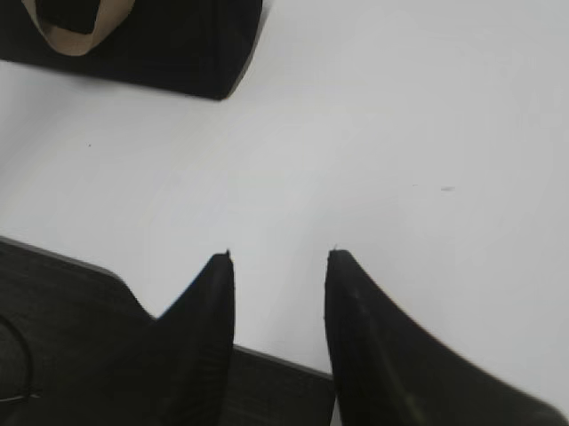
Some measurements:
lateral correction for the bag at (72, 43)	Left.
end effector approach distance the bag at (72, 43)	12 in.
